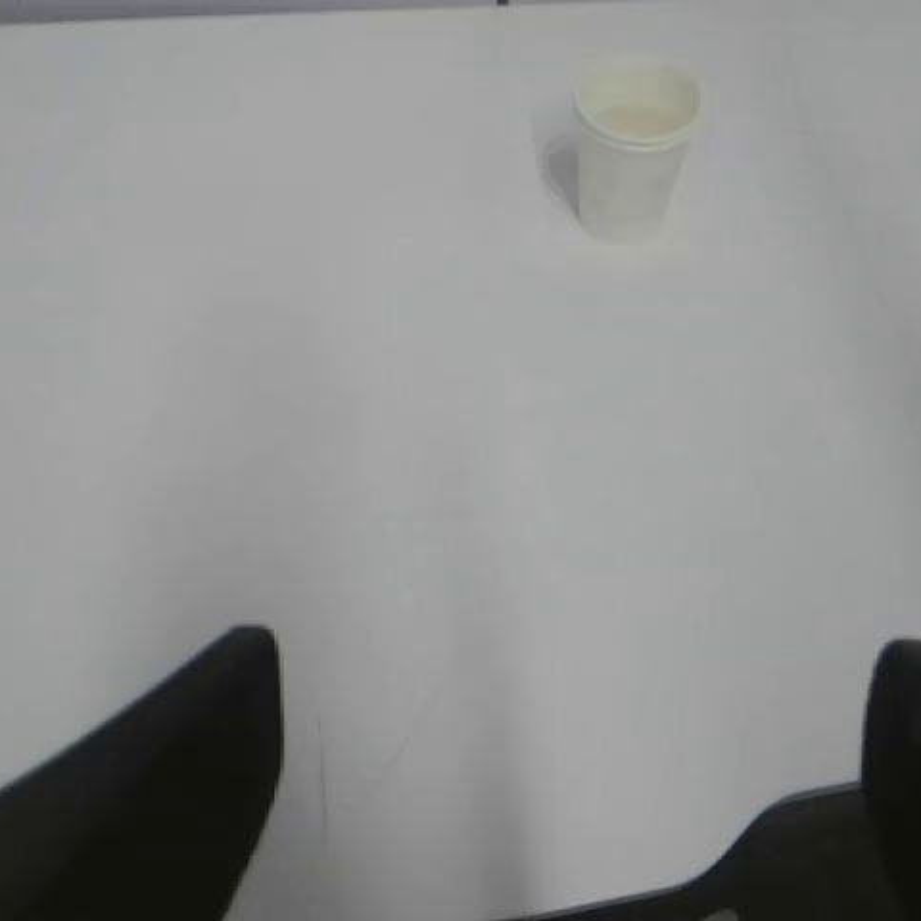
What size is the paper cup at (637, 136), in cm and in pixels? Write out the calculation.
Actual size ≈ 10.1 cm
Edge pixels: (637, 56), (637, 240)
Size in the image = 240 - 56 = 184 px
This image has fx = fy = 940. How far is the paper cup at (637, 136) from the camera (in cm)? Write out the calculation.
Depth = focal length * actual size / size in the image = 940 * 10.1 / 184 = 51.6 cm
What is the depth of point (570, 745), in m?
0.397
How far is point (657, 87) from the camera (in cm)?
54.1
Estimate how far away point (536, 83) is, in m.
0.648
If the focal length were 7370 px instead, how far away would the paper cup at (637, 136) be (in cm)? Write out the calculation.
Depth = focal length * actual size / size in the image = 7370 * 10.1 / 184 = 404.5 cm
